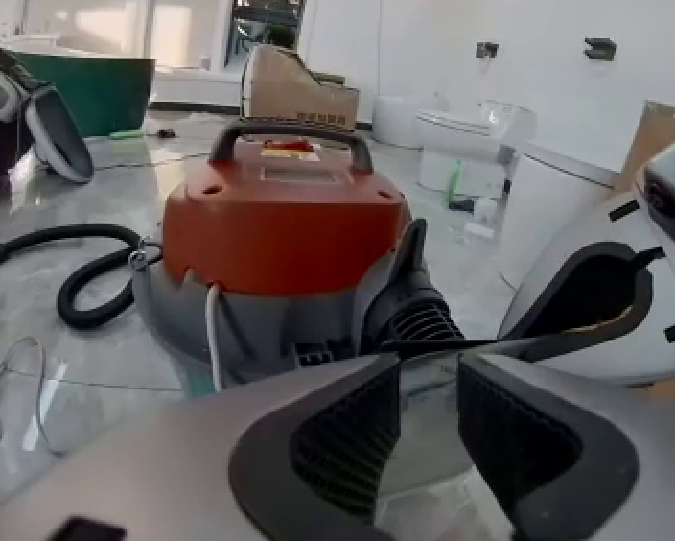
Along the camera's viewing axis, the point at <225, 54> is 102.9in out.
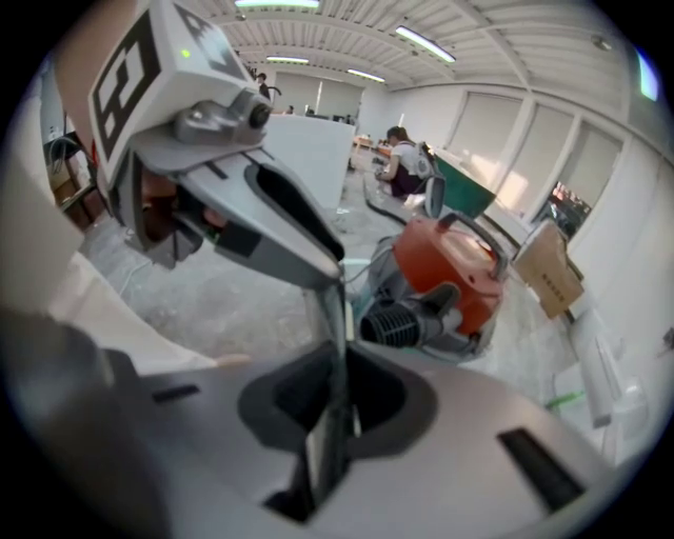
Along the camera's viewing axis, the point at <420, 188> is 57.9in out.
